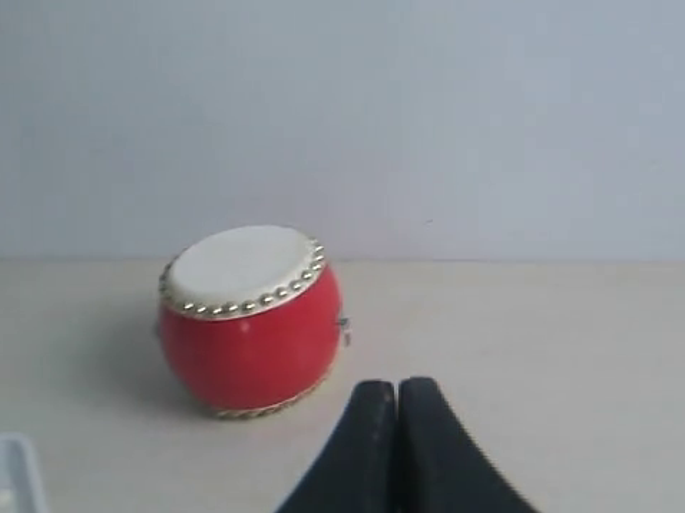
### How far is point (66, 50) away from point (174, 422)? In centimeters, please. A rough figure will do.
36 cm

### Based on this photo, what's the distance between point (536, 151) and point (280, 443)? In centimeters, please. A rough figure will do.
32 cm

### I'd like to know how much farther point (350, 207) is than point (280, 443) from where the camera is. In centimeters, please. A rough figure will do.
17 cm

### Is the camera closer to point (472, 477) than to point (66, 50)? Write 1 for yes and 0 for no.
1

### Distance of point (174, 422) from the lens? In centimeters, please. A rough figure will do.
55 cm

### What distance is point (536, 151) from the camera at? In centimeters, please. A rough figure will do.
61 cm

